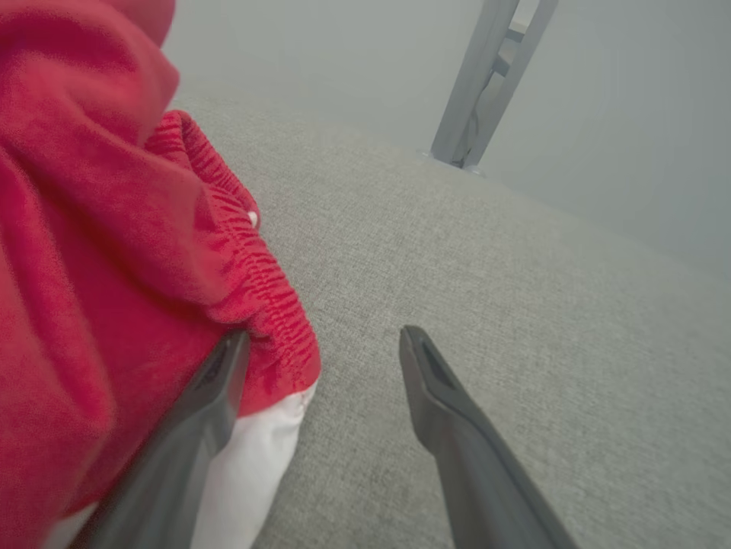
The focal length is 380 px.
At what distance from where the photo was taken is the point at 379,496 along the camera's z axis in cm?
11.0

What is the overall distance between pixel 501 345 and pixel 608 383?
0.047m

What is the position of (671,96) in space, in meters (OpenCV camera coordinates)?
(0.325, -0.190, 0.428)

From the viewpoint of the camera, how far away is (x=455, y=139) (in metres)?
0.550

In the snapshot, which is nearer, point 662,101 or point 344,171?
point 344,171

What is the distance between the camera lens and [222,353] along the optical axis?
88mm

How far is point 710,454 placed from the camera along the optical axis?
0.158 m

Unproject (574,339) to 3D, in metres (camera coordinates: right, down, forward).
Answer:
(0.094, 0.030, 0.182)

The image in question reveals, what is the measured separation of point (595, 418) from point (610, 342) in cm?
5.1

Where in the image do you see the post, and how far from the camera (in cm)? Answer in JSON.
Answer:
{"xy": [478, 84], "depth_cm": 49.8}

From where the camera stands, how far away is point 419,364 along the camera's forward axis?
0.308 feet

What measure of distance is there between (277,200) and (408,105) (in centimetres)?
41.7

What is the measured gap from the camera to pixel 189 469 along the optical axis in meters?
0.062

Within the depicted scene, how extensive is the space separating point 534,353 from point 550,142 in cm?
42.6

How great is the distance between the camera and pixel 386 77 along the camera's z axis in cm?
53.0

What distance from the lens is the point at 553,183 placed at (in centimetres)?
53.3

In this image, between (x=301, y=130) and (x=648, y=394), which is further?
(x=301, y=130)
